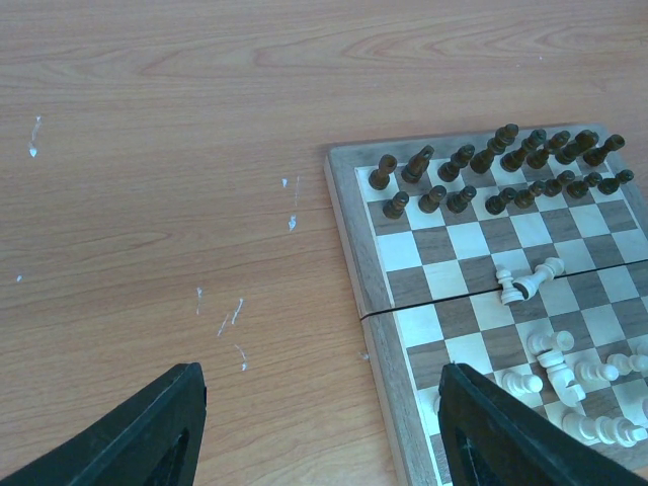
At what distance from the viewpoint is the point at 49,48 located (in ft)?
1.172

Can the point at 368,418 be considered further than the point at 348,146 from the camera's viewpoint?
No

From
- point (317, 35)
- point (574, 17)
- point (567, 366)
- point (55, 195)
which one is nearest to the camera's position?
point (567, 366)

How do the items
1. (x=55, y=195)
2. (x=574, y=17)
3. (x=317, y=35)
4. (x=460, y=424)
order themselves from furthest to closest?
(x=574, y=17) → (x=317, y=35) → (x=55, y=195) → (x=460, y=424)

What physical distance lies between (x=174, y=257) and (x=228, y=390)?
10.9cm

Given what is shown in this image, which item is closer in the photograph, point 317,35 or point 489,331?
point 489,331

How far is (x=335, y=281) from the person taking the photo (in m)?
0.320

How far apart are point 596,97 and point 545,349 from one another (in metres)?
0.321

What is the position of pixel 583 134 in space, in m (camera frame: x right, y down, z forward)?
(0.227, -0.095, 0.337)

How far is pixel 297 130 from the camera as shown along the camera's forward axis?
0.366 metres

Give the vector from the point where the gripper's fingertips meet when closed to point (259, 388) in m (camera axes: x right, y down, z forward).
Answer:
(-0.044, 0.069, 0.189)

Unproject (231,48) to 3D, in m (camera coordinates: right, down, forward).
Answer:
(-0.088, -0.194, 0.388)

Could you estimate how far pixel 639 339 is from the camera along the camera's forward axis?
0.315 m

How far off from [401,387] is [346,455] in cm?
6.2

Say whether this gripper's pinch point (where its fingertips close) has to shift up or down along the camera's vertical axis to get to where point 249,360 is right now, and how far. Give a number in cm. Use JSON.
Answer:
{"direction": "down", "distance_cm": 5.1}

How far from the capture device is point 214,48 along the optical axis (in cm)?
38.5

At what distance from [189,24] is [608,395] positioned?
0.490m

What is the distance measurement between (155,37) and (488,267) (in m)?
0.372

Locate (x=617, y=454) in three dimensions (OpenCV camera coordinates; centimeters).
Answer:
(21.3, 15.0, 28.1)

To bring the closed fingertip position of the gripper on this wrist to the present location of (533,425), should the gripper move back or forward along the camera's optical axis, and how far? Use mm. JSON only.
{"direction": "back", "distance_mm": 34}

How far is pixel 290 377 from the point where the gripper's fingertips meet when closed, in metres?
0.206

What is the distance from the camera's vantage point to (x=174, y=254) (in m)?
0.309

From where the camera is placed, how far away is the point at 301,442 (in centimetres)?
27.6

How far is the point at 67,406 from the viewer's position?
0.262 metres

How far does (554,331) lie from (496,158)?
157mm

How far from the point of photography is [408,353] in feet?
0.928
